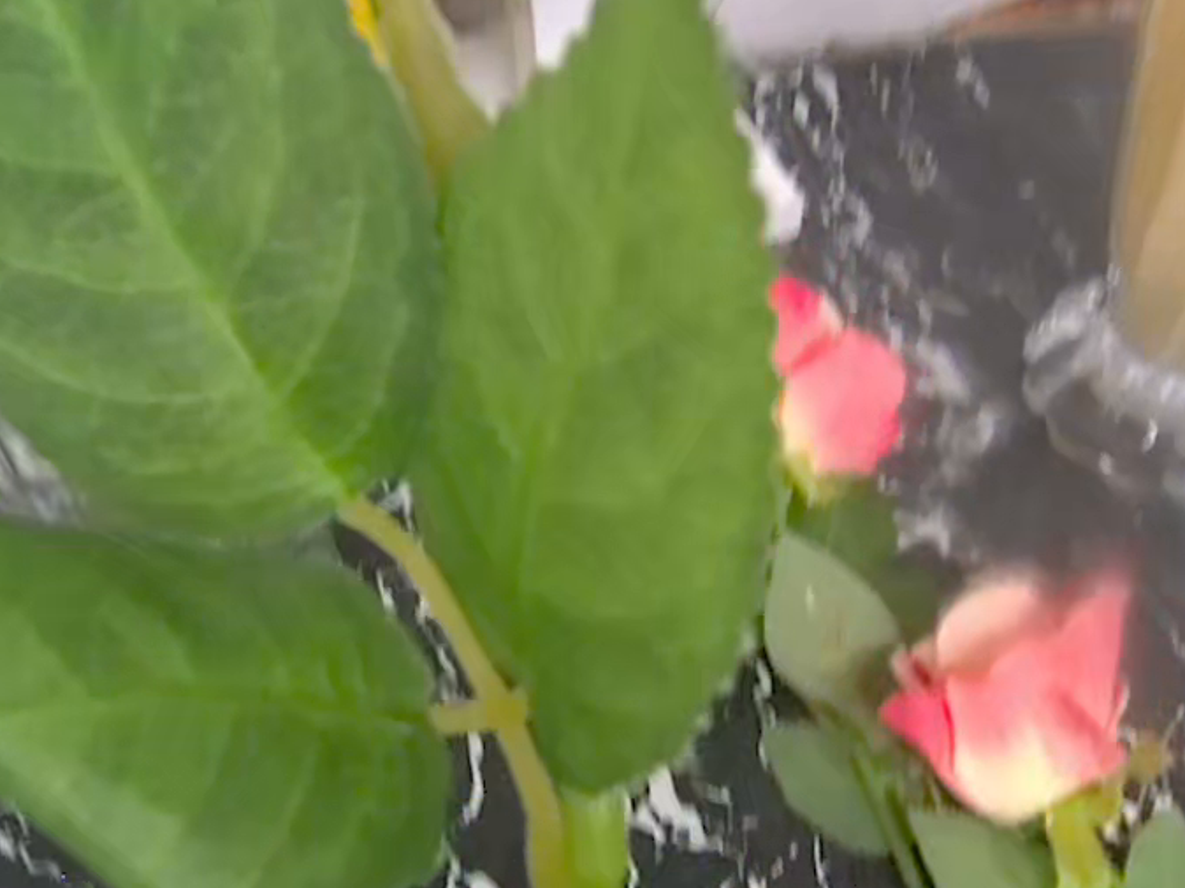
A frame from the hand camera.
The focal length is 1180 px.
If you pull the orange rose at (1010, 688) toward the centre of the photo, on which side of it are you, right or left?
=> left
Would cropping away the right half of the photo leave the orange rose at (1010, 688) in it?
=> no
